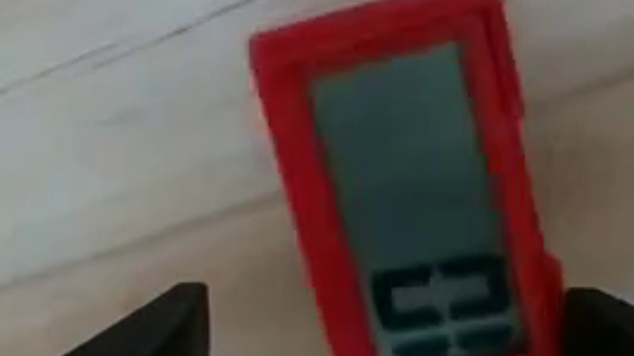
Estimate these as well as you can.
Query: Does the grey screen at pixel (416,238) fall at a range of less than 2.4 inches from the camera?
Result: nope
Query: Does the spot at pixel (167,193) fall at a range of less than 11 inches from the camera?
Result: yep
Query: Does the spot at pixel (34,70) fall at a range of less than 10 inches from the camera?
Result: yep
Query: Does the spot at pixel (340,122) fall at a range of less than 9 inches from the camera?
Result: yep
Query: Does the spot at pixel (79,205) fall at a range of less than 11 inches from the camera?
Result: yep
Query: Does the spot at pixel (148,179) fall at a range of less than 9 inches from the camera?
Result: yep
